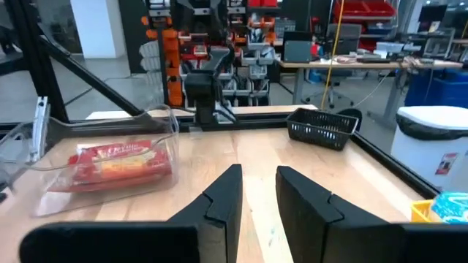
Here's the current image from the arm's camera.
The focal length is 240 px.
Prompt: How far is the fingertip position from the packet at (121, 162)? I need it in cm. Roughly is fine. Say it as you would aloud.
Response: thirty-three centimetres

